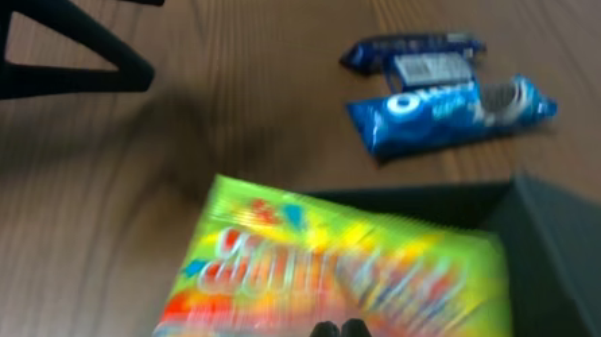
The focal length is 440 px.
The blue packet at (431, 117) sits 35.1 centimetres from the camera.
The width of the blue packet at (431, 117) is 4.9 centimetres.
